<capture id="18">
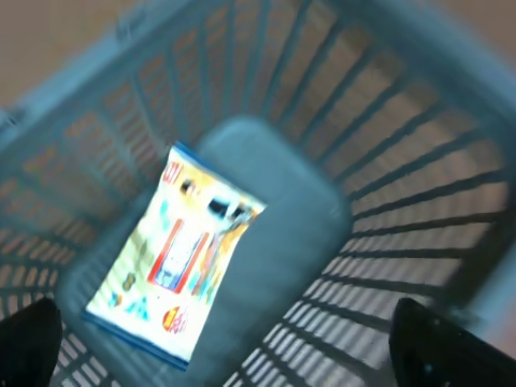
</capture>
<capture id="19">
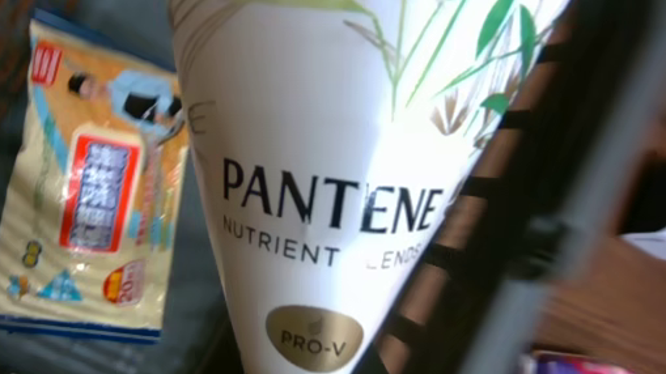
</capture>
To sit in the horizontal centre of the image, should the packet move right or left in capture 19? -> Right
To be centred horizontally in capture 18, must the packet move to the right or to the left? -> Right
